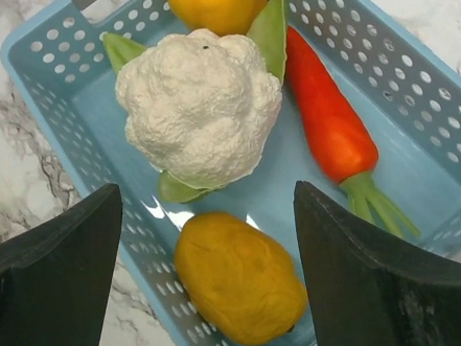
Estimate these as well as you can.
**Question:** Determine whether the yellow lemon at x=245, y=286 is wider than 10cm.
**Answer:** No

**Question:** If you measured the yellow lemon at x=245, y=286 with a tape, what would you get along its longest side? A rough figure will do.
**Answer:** 9cm, roughly.

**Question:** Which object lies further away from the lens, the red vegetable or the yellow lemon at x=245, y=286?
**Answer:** The red vegetable, by depth.

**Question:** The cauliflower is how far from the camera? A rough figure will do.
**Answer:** Around 25cm.

